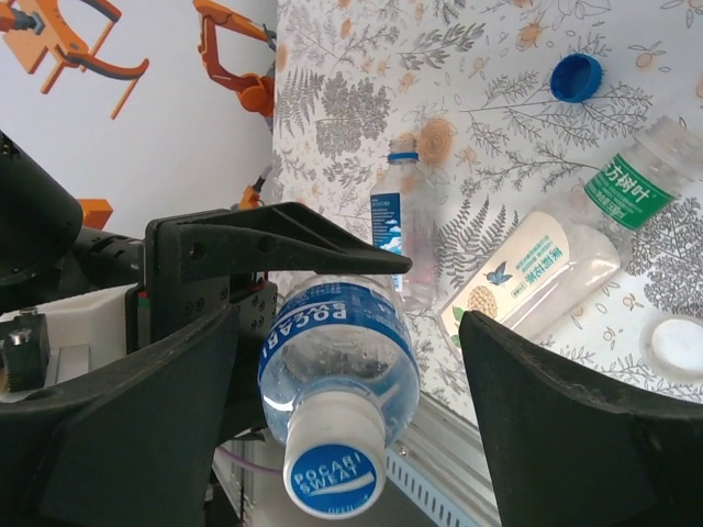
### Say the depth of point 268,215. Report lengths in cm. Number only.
22.6

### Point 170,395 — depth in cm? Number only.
9.4

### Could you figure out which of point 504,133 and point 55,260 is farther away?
point 504,133

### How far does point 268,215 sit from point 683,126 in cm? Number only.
24.9

